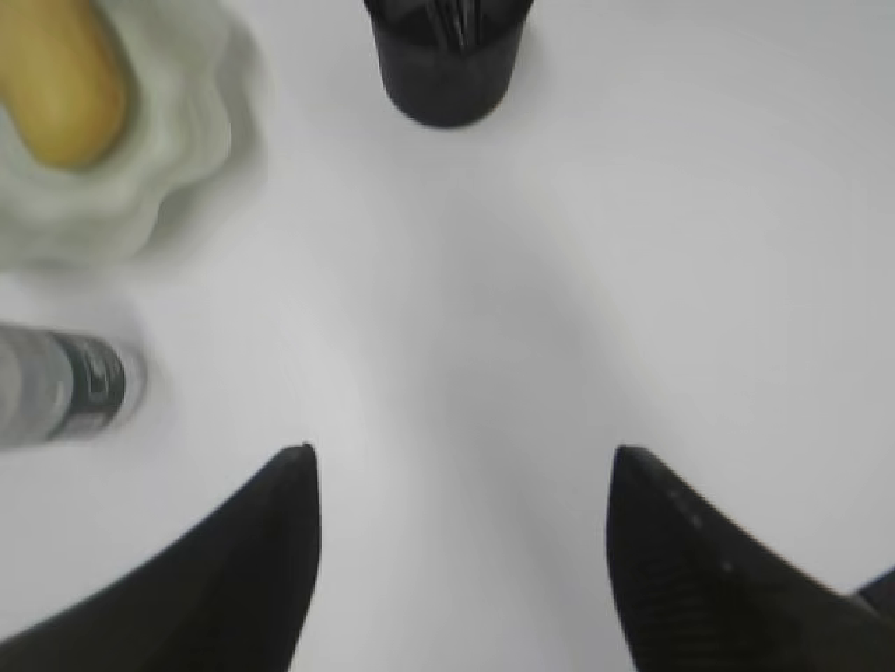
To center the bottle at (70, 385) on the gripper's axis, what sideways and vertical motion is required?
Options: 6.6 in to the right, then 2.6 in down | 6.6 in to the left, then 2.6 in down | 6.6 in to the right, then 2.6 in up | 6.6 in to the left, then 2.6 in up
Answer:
6.6 in to the left, then 2.6 in down
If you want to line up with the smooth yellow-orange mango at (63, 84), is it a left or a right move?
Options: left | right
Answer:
left
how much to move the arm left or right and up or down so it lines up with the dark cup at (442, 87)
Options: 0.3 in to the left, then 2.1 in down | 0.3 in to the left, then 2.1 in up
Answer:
0.3 in to the left, then 2.1 in up
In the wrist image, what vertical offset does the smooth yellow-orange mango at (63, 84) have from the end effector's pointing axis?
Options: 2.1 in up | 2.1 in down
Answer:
2.1 in up
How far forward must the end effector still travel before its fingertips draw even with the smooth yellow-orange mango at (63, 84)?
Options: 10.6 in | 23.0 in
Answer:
10.6 in
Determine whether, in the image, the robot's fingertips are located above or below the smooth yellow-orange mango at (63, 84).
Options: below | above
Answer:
below
